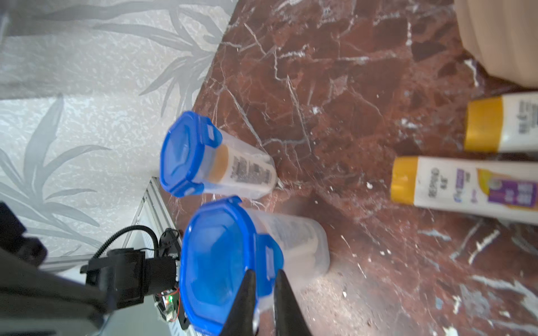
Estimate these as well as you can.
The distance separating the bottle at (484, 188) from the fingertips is 17.7 centimetres.
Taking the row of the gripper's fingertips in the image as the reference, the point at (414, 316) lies below it.
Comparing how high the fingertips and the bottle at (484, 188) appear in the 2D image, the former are lower.
